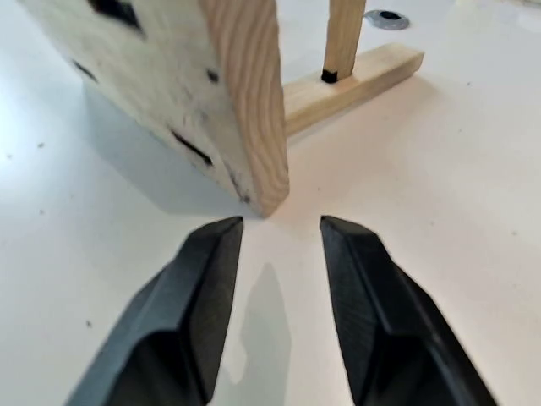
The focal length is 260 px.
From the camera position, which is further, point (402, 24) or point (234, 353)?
point (402, 24)

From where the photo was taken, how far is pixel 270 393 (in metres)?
0.111

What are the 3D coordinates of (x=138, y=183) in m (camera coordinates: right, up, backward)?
(-0.095, 0.023, -0.179)

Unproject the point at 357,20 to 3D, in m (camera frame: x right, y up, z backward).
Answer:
(0.057, 0.136, -0.179)

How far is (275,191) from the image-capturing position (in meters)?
0.154

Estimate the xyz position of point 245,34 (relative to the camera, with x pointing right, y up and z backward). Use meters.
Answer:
(-0.009, 0.058, -0.082)

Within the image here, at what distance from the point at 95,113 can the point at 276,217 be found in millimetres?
188

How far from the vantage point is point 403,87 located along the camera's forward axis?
247 millimetres

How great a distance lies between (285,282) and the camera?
0.139 metres

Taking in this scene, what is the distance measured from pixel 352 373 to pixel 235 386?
67 millimetres

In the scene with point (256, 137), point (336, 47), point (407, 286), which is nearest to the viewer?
point (407, 286)

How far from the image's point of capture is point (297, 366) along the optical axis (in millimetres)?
117

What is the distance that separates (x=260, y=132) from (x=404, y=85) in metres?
0.207

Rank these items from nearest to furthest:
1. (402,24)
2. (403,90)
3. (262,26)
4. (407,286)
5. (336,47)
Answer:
1. (407,286)
2. (262,26)
3. (336,47)
4. (403,90)
5. (402,24)

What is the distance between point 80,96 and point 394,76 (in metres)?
0.289

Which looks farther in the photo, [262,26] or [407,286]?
[262,26]

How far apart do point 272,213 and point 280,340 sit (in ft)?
0.243

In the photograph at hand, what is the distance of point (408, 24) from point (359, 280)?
1.317 feet

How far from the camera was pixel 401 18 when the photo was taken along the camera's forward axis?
328 millimetres

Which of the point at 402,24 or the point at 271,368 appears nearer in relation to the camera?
the point at 271,368

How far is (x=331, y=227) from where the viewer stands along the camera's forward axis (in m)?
0.086

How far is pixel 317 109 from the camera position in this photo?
0.666 feet

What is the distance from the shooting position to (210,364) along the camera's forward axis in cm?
6.5
